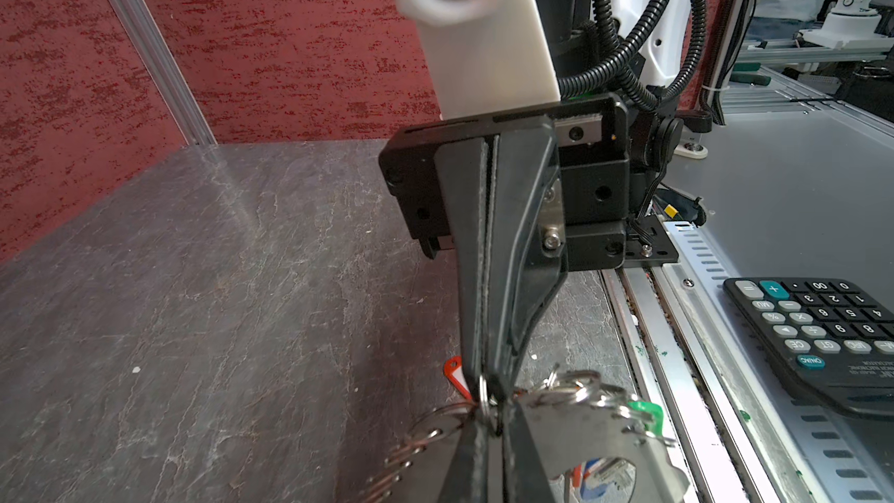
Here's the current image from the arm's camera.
What's the forward offset of the black calculator at (844, 352) from the fingertips along the tool axis? Answer: 13cm
If the gripper were to line up with the black calculator at (844, 352), would it shift left or right? Answer: Right
